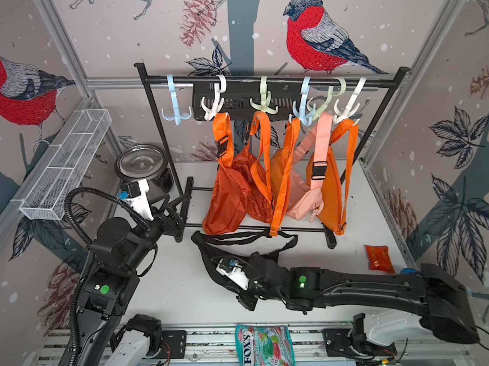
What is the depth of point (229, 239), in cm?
96.8
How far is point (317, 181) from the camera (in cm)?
81.5
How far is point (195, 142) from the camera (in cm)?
120.3
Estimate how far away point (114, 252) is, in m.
0.443
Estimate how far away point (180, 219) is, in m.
0.567
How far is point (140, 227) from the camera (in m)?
0.543
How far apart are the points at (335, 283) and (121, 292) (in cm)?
41.2
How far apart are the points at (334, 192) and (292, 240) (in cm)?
23.6
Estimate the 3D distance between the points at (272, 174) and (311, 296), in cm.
48.8
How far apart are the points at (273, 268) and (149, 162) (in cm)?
68.7
